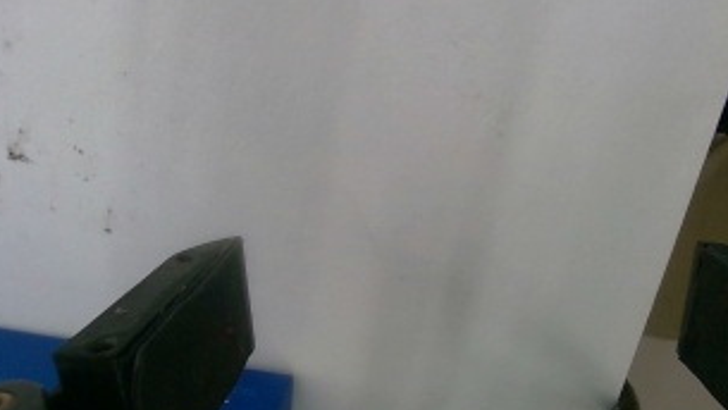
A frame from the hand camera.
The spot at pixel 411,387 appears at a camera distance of 22.2 cm.
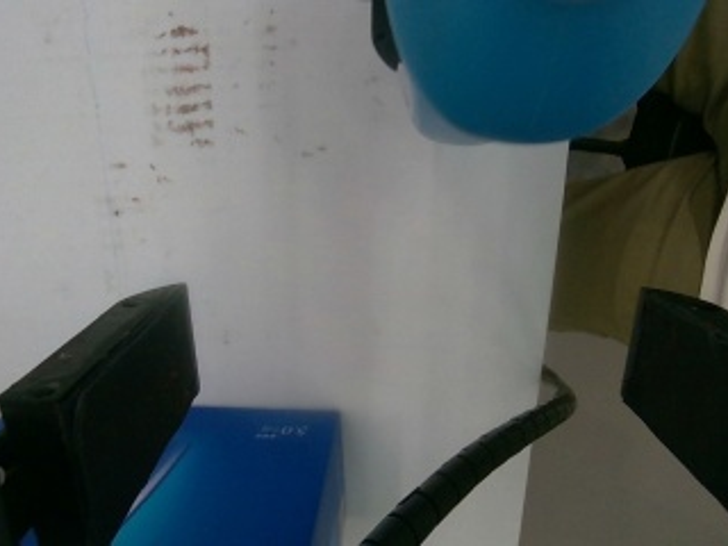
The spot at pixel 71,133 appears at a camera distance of 32.2 cm.
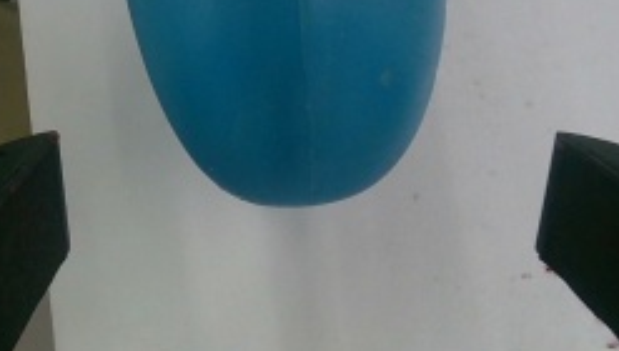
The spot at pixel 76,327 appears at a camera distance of 23.4 cm.
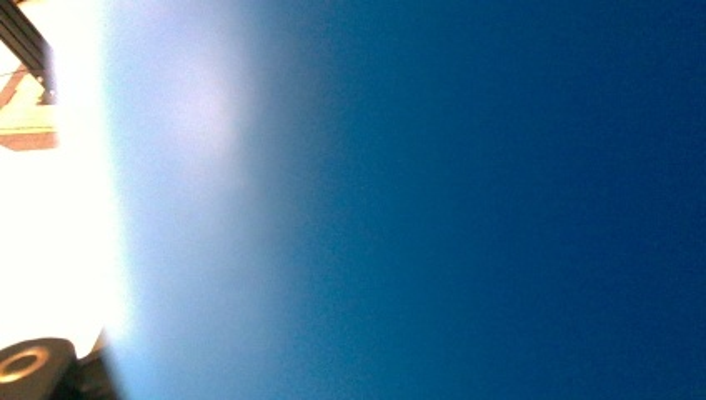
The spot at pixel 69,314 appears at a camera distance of 30.6 cm.
